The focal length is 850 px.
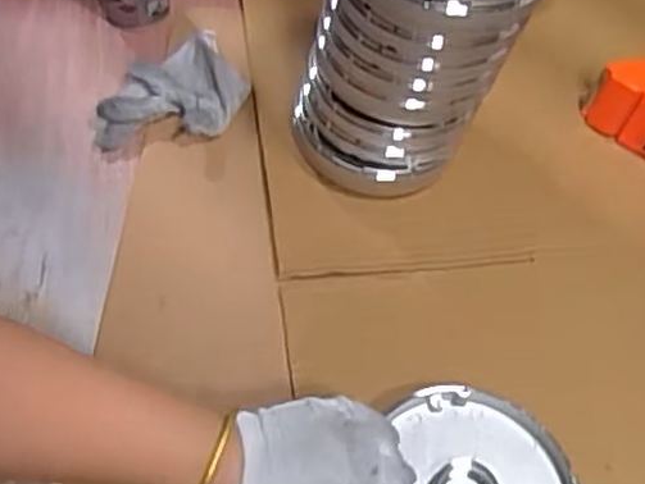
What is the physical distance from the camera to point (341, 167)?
67.3 centimetres

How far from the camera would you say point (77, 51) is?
74.2 cm

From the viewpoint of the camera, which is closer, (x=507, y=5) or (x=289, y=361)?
(x=507, y=5)

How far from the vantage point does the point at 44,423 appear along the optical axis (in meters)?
0.410

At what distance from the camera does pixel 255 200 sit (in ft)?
2.219

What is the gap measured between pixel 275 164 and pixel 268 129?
0.037 meters

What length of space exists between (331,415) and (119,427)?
12.6 cm

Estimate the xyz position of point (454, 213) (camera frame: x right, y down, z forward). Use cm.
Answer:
(10.4, -2.3, 67.2)

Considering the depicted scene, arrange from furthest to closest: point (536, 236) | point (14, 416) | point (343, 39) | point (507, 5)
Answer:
1. point (536, 236)
2. point (343, 39)
3. point (507, 5)
4. point (14, 416)

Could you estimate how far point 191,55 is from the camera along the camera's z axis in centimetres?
72.3

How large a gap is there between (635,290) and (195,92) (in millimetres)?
382

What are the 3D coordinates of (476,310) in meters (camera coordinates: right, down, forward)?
(0.114, 0.050, 0.638)

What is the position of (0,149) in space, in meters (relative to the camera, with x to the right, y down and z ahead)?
(-0.264, -0.076, 0.689)

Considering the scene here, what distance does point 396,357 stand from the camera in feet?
2.023

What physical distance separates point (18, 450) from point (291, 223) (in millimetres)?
309

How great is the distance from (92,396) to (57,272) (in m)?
0.235

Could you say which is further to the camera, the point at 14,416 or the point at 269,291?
the point at 269,291

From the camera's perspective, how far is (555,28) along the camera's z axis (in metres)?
0.781

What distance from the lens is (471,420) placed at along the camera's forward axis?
0.562 metres

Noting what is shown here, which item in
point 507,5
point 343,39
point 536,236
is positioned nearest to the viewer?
point 507,5

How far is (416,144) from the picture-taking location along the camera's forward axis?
0.632 meters

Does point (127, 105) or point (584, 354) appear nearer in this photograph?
point (584, 354)

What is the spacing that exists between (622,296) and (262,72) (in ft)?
1.136
